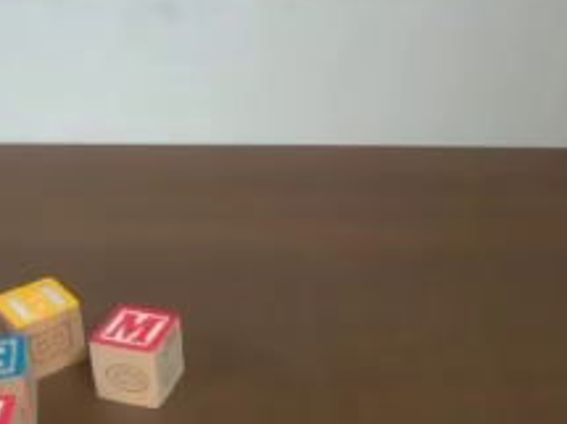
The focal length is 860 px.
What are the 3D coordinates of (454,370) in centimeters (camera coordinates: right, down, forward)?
(8.1, 7.4, 39.5)

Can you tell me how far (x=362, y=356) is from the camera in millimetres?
407

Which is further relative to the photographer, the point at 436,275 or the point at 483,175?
the point at 483,175

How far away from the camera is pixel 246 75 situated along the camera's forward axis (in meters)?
0.615

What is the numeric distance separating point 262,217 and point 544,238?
0.565ft

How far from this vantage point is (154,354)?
36.4cm

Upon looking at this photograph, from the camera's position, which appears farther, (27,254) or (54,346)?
(27,254)

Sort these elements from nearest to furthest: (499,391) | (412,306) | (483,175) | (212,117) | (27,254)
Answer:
(499,391) < (412,306) < (27,254) < (483,175) < (212,117)

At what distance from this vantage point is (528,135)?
628 mm

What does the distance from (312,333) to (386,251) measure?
0.091 metres

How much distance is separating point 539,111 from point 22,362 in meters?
0.417

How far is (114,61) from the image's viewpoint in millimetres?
614

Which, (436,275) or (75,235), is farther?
(75,235)

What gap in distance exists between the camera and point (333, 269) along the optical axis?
0.478 metres

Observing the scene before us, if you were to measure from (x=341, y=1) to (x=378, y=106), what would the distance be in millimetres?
81

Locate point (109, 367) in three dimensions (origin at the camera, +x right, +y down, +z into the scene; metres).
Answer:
(-0.075, 0.068, 0.374)

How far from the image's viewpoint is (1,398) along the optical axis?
1.101 feet

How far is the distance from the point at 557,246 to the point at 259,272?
0.178 m

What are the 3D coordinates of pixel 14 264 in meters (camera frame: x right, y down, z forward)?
(-0.150, 0.030, 0.488)

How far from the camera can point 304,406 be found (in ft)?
1.226

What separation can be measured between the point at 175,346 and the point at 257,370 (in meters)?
0.041

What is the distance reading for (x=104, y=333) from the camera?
0.375 m

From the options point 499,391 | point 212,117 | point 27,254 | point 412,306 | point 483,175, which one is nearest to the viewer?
point 499,391
